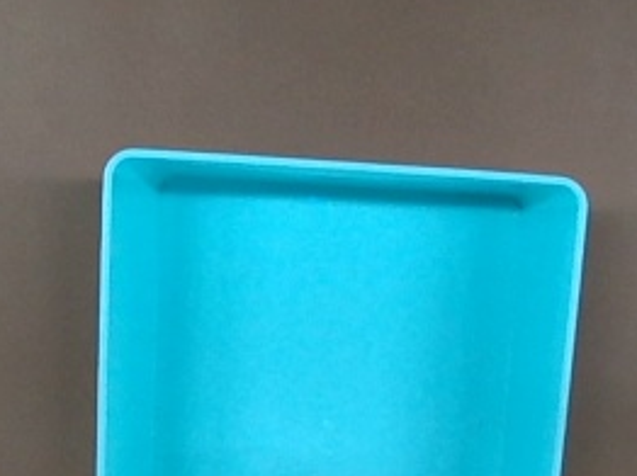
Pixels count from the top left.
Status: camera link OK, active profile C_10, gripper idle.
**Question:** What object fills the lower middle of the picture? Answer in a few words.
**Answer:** An empty open bin

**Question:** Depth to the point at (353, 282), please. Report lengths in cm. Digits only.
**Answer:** 56

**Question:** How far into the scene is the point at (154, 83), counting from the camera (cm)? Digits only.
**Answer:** 56

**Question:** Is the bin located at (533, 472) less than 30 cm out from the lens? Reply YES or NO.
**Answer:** NO

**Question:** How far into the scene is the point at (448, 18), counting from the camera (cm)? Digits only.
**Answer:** 56

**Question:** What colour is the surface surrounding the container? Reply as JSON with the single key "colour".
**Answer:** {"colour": "brown"}

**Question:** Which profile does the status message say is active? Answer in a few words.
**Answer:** C_10

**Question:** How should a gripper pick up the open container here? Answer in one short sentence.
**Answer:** Pinch one of its thin side walls at the rim and lift it slowly, keeping it level.

